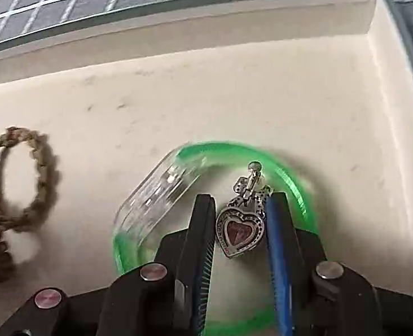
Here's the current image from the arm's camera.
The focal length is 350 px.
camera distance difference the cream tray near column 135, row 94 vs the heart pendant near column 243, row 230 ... 4 centimeters
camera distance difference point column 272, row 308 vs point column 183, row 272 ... 3 centimeters
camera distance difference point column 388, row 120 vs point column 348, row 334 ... 7 centimeters
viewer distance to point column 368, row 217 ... 12 centimeters
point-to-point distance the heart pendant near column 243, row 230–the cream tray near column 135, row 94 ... 9 centimeters
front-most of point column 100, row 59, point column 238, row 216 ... Point column 238, row 216
